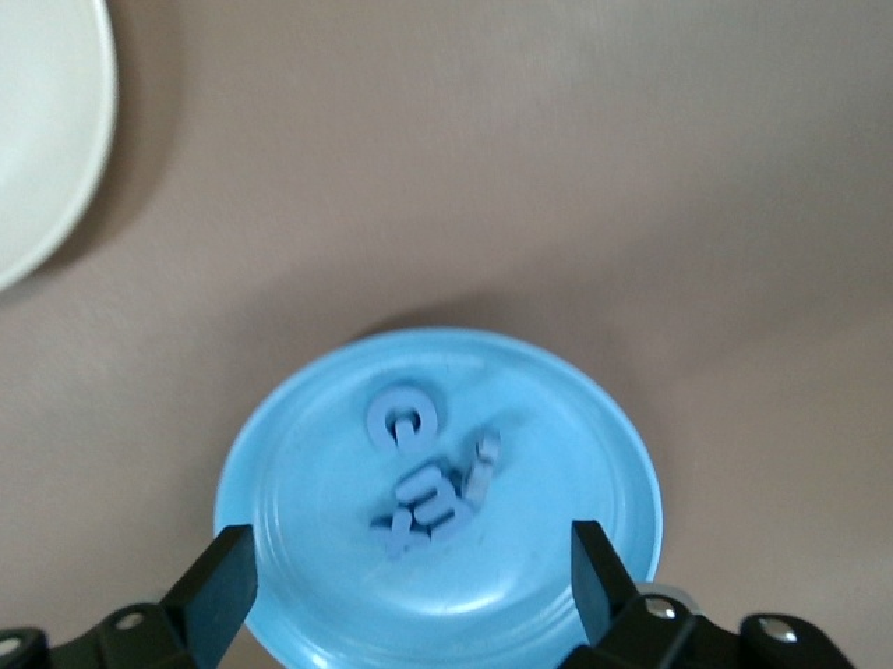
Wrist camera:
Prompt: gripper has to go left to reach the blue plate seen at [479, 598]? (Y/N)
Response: N

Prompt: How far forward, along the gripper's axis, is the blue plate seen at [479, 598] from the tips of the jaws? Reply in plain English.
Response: Ignoring sideways offset, the blue plate seen at [479, 598] is ahead of the fingertips along the tool axis by 95 mm.

